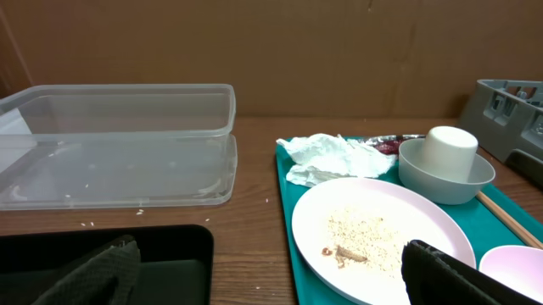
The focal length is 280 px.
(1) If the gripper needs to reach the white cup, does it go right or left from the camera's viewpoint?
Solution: right
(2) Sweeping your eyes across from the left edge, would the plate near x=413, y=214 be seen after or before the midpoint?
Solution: after
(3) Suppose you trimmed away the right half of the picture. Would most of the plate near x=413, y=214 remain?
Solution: no
